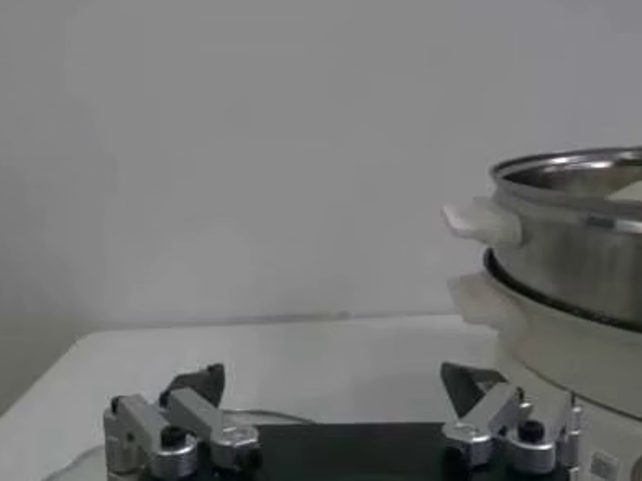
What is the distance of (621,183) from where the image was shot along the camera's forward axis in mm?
488

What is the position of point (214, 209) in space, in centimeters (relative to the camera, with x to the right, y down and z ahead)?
(-13.7, -4.0, 69.0)

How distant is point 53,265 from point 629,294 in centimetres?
67.5

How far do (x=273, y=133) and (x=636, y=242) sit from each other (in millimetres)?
457

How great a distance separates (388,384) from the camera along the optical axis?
0.550 metres

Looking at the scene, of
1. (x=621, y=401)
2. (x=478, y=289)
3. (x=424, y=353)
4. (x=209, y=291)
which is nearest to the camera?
(x=621, y=401)

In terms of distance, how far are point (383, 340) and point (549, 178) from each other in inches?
10.82

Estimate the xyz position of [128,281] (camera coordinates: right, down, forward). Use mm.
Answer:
(-259, 55, 719)

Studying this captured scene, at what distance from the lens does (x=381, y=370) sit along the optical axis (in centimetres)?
58.1

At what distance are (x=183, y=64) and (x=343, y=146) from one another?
0.713 ft

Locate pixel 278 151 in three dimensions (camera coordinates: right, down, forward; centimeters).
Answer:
(-5.3, -10.9, 66.9)

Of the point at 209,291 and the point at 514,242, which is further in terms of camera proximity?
the point at 209,291

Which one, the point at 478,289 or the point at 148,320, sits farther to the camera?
the point at 148,320

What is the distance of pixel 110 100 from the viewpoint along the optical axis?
2.158ft

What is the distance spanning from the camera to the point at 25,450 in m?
0.467

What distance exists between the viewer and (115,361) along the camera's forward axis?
62.5 centimetres

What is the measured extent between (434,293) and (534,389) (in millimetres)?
339

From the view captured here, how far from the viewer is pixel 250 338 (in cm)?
66.9

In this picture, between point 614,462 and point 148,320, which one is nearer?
point 614,462

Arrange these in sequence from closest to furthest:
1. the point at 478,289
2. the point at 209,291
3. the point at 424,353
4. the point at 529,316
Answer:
the point at 529,316, the point at 478,289, the point at 424,353, the point at 209,291

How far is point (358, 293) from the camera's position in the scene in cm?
71.5

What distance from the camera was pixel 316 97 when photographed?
651 millimetres

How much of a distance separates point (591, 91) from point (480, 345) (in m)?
0.327
